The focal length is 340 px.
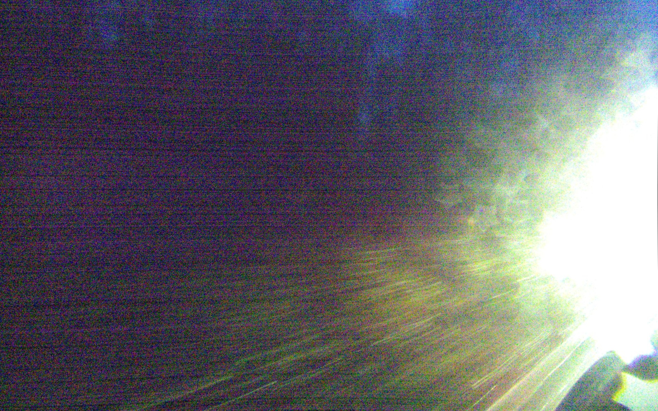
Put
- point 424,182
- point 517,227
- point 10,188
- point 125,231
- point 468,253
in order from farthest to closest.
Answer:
point 424,182 > point 517,227 > point 468,253 > point 10,188 > point 125,231

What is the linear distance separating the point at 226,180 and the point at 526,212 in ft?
27.1

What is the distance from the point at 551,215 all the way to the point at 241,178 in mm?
9549

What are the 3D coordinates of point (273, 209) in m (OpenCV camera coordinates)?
(-0.70, 0.11, 4.68)

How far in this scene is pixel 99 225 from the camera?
10.7 feet

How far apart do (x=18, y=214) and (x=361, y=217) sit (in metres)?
4.15

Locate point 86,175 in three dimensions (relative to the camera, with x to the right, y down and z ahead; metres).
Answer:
(-3.16, -0.33, 4.51)

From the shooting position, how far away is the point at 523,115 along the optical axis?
634 inches

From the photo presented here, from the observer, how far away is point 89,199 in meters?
3.65

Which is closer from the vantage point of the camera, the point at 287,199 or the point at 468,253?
the point at 287,199

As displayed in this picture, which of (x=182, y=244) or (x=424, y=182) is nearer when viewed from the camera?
(x=182, y=244)

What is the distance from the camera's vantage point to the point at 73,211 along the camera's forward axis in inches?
132

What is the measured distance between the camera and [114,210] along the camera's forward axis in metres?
3.54

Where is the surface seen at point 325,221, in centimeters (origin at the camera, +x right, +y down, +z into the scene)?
(1, 27, 487)

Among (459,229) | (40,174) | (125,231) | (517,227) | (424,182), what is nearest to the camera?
(125,231)

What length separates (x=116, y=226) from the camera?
3369mm

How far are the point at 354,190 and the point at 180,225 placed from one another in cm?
389

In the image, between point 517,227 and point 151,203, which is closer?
point 151,203

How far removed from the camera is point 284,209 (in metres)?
4.82

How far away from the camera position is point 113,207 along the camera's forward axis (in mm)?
3560

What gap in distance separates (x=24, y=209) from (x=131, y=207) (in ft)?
2.87

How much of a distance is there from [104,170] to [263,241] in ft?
9.13

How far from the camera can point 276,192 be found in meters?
5.31
